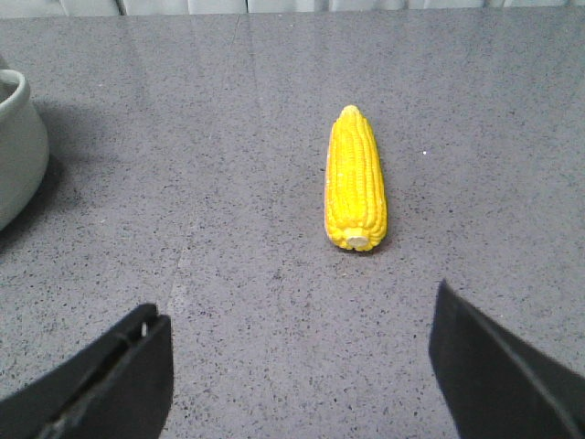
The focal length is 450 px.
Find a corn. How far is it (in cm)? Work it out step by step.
Pixel: (356, 215)
Opposite edges: (325, 178), (382, 178)
Size in pixels = 382 − 325 = 57 px
Actual size ≈ 4.8 cm
Depth = focal length × actual size / size in pixels = 450 × 4.8 / 57 = 37.9 cm
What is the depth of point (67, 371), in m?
0.082
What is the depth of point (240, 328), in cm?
33.4
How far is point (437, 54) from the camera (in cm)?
59.3
